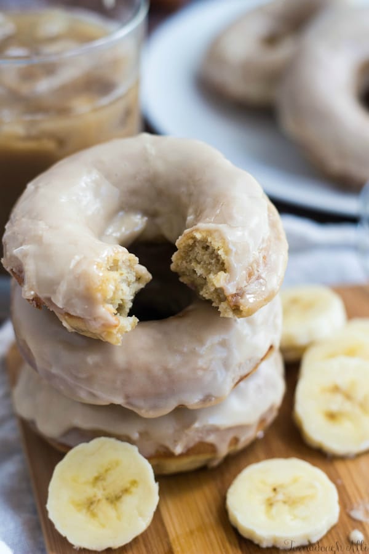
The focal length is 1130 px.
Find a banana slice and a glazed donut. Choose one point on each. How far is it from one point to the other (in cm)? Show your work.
Banana slice: at (283, 503), depth ~ 31.7 cm
Glazed donut: at (164, 431), depth ~ 32.2 cm
Difference across the image ~ 3.9 cm
Depth difference = 32.2 - 31.7 = 0.5 cm
Total distance = sqrt(difference across the image**2 + depth difference**2) = sqrt(3.9**2 + 0.5**2) = 3.9 cm
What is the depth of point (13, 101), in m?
0.40
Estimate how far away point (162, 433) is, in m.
0.32
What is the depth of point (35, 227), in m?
0.30
